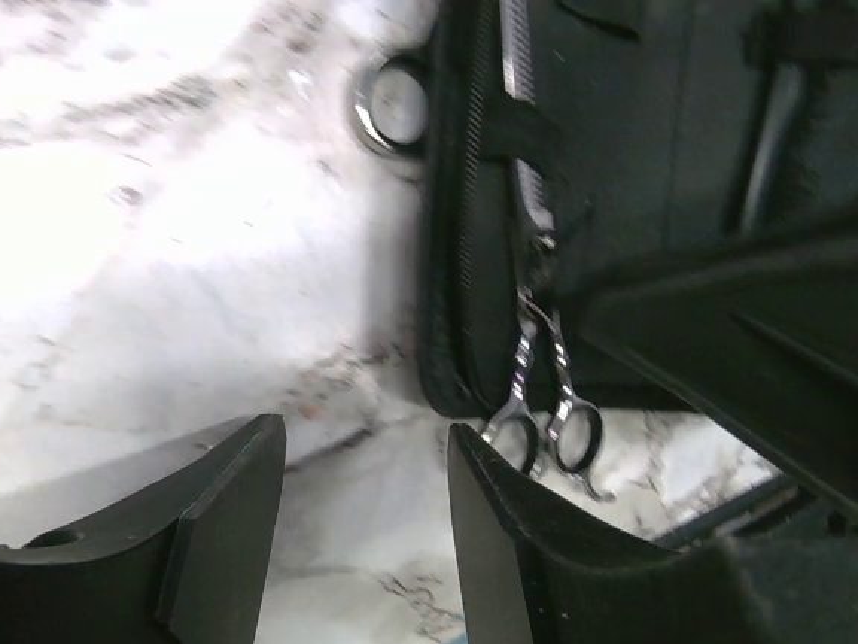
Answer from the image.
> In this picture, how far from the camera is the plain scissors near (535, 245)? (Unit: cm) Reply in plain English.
It's roughly 17.1 centimetres from the lens.
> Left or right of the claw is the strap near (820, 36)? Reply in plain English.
right
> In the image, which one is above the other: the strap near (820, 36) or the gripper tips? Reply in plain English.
The strap near (820, 36) appears above the gripper tips in the image.
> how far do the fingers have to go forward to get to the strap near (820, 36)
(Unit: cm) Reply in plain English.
Approximately 15.4 centimetres.
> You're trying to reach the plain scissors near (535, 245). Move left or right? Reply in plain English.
Right, as far as I can tell.
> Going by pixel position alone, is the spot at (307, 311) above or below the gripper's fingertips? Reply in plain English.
In the image, the spot at (307, 311) is above the gripper's fingertips.
